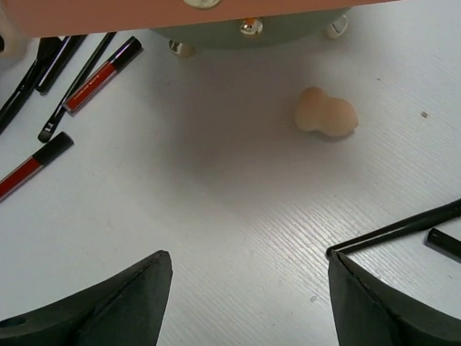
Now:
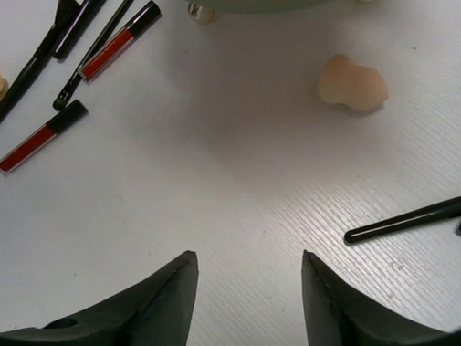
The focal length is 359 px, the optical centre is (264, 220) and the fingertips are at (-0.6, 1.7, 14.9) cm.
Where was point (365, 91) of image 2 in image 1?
[338, 119]
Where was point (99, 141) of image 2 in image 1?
[86, 171]
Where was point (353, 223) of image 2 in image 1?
[333, 239]
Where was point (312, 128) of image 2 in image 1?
[291, 153]
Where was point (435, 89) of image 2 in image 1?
[399, 116]
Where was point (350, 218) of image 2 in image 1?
[330, 235]
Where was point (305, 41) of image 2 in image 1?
[280, 74]
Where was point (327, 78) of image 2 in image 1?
[303, 108]
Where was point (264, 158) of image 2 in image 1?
[247, 182]
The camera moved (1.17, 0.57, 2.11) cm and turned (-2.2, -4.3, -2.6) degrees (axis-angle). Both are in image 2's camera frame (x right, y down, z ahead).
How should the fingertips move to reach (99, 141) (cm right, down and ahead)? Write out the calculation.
In image 1: (86, 171)
Lens distortion: small
With the camera's turn undone = (86, 171) rotated by (2.2, 4.3, 2.6) degrees = (120, 152)
Parallax in x = 120 - 99 = 21 px
Pixels from centre = 120 - 264 = -144 px
Depth = (focal length * move right - pixels from centre * move ahead) / parallax = (359 * 1.17 - (-144) * 2.11) / 21 = (420.03 - (-303.84)) / 21 = 723.87 / 21 = 34.5 cm
Right of the camera: about -16.0 cm
Down from the camera: about -7.7 cm
From the fingertips = (right, down, depth) - fingertips = (-16.0, -7.7, 34.5) - (-0.6, 1.7, 14.9) = (-15.4, -9.4, 19.6) cm
Between the fingers? no
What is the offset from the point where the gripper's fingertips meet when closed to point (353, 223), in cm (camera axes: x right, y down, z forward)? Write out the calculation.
In image 1: (333, 239)
Lens distortion: small
With the camera's turn undone = (333, 239) rotated by (2.2, 4.3, 2.6) degrees = (361, 229)
Parallax in x = 361 - 353 = 8 px, too small to triangulate
Depth: about 28.2 cm
Right of the camera = (x - centre x) * depth / focal length = (353 - 264) * 28.2 / 359 = 7.0 cm
Down from the camera = (y - centre y) * depth / focal length = (223 - 220) * 28.2 / 359 = 0.2 cm
From the fingertips = (right, down, depth) - fingertips = (7.0, 0.2, 28.2) - (-0.6, 1.7, 14.9) = (7.6, -1.5, 13.3) cm
Between the fingers? no
